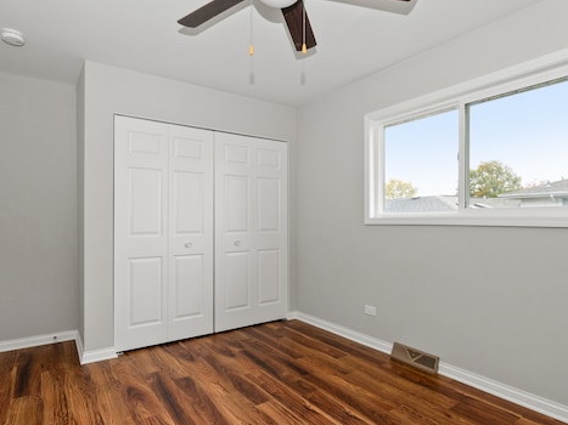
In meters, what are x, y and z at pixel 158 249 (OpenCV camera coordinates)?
(-1.19, 0.35, 3.27)

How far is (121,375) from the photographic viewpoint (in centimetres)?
260

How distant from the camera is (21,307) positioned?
3161mm

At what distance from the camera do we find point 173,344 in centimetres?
328

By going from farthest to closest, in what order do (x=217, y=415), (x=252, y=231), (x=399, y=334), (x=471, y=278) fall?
(x=252, y=231) → (x=399, y=334) → (x=471, y=278) → (x=217, y=415)

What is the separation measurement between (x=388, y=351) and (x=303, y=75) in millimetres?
2641

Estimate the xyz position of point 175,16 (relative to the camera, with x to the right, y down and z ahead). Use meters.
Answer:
(-0.73, -1.32, 2.39)

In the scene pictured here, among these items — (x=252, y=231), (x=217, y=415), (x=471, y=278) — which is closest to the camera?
(x=217, y=415)

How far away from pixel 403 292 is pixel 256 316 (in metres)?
1.67

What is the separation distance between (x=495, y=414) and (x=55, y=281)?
3.78 meters

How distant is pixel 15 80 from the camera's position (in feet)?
10.5

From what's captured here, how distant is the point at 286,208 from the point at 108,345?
2.30m

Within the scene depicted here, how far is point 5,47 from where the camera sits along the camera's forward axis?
272 centimetres

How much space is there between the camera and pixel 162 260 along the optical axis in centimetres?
329

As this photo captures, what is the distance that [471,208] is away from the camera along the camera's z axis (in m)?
2.68

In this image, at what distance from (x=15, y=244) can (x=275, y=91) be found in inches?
115

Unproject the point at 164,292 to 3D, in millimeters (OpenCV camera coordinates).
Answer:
(-1143, 766, 3292)

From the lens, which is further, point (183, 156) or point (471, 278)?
point (183, 156)

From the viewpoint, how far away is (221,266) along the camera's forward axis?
368 cm

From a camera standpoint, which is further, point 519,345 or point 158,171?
point 158,171

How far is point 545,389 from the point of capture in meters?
2.18

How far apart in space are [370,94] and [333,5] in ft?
3.94
